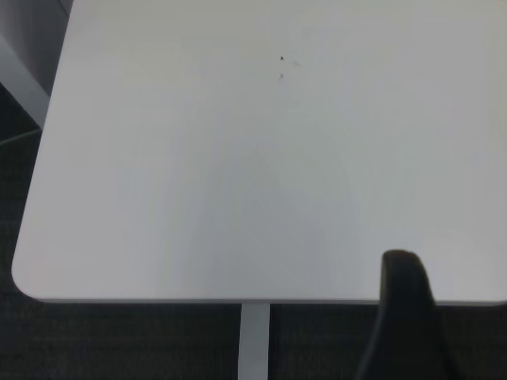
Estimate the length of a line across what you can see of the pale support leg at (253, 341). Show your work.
Real size ~ 6.4 cm
Edge pixels: (240, 341), (268, 342)
Apparent size = sqrt((268 - 240)**2 + (342 - 341)**2) = 28 px
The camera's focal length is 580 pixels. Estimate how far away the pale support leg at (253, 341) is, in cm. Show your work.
Distance = focal length * real size / apparent size = 580 * 6.4 / 28 = 132.6 cm
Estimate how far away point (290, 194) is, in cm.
51.1
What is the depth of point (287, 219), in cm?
50.1
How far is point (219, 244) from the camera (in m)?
0.493
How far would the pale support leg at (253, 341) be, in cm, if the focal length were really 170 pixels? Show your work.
Distance = focal length * real size / apparent size = 170 * 6.4 / 28 = 38.9 cm
